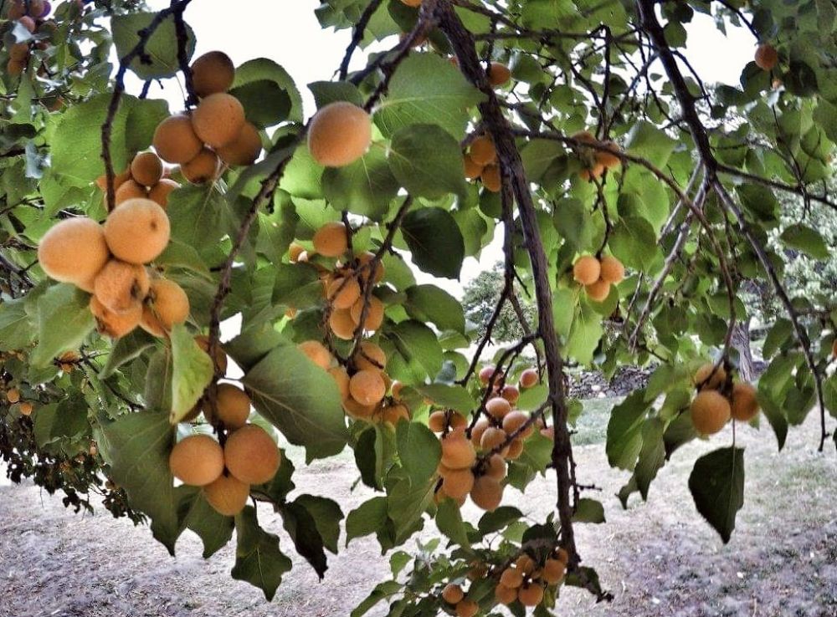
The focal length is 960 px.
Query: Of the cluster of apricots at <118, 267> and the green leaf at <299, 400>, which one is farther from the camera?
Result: the green leaf
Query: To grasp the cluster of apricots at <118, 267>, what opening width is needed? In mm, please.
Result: 82 mm
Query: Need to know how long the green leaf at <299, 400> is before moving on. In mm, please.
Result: 73 mm
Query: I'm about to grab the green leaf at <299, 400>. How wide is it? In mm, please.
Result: 46 mm
